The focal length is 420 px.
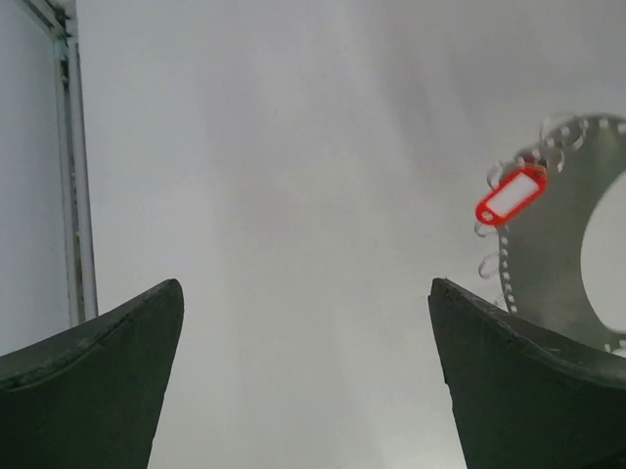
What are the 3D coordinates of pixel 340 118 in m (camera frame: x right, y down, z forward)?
(0.033, -0.138, 0.502)

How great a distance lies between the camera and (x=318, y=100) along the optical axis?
510 millimetres

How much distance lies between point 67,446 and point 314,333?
14.92 inches

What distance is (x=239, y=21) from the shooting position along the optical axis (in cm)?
54.3

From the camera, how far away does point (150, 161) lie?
1.666ft

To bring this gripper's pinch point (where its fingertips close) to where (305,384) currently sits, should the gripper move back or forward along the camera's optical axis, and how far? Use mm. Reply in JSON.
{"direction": "forward", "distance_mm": 288}

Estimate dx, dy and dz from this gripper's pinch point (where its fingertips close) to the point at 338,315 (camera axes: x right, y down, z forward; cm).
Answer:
(3.0, 6.8, 30.2)

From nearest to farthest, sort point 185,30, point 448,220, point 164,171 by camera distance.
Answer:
point 448,220, point 164,171, point 185,30

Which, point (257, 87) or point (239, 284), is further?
point (257, 87)

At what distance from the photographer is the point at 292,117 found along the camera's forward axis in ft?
1.664

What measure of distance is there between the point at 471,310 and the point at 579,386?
4.5 cm

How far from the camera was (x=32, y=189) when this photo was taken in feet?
1.628

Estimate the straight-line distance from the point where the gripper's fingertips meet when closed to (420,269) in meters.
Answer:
0.329

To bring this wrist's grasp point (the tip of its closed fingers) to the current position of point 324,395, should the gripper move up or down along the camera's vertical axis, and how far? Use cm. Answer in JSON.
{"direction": "down", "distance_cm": 14.8}

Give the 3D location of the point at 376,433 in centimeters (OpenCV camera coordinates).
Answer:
(6.3, 20.1, 42.2)

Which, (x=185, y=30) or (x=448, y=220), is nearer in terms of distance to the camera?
(x=448, y=220)

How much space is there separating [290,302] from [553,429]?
0.391 metres

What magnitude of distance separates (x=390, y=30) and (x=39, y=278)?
1.682ft

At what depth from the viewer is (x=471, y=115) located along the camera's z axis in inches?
19.35

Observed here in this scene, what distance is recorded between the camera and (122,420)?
10.1 centimetres

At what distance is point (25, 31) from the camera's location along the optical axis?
0.550 metres

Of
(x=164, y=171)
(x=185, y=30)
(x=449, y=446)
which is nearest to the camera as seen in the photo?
(x=449, y=446)

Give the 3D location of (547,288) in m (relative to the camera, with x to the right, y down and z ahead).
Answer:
(0.159, 0.037, 0.286)

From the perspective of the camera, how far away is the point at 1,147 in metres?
0.460

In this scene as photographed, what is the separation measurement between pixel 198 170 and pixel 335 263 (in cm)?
19.8

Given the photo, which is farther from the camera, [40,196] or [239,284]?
[40,196]

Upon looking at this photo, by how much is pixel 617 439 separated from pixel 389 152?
448 millimetres
